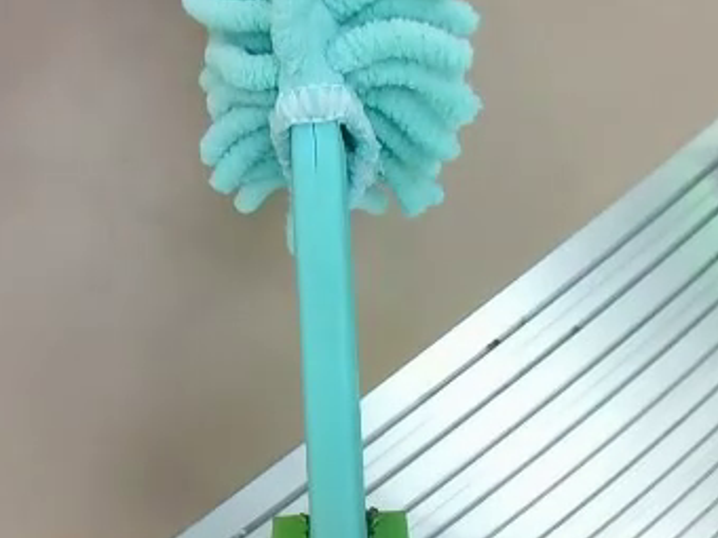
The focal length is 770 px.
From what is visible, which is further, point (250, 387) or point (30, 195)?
point (250, 387)

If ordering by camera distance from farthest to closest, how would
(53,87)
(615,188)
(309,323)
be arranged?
1. (615,188)
2. (53,87)
3. (309,323)

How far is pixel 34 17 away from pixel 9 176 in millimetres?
74

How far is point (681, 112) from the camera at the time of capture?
38.7 centimetres

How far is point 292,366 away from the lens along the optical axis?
0.354 meters

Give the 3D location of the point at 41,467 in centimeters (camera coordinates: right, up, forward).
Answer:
(-15.0, -9.3, 33.3)

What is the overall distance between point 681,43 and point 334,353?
34.4 cm

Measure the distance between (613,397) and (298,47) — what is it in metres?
0.490

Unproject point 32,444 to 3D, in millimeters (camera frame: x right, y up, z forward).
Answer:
(-153, -81, 331)

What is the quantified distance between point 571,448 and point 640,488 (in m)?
0.080

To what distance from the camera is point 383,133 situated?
0.144 m

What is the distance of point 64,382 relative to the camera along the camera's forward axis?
33.2 cm

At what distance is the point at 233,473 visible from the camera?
1.156ft

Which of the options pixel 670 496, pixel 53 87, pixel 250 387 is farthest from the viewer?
pixel 670 496

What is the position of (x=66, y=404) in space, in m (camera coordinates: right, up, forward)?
(-0.135, -0.061, 0.333)

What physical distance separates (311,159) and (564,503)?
494 millimetres

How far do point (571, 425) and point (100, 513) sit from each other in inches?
13.81

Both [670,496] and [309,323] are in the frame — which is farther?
[670,496]

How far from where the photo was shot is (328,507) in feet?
0.391

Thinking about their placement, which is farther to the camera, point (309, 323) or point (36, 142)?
point (36, 142)

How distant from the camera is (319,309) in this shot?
12.7cm

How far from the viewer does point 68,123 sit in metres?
0.323

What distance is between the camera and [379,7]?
0.434ft
